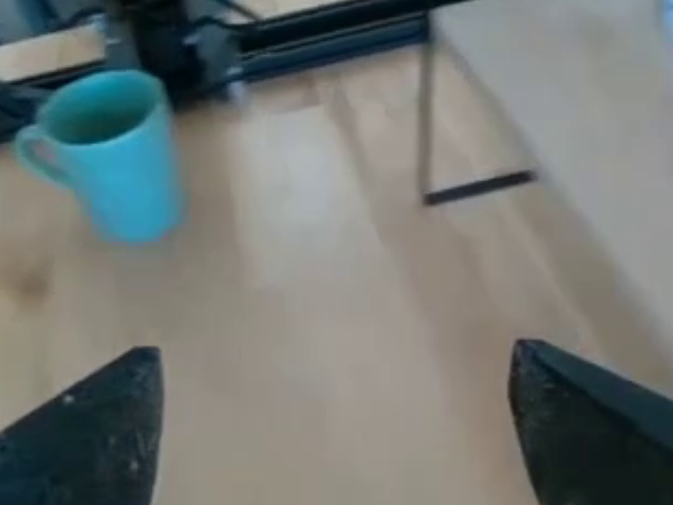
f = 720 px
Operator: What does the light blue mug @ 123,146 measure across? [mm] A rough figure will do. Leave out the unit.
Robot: 115
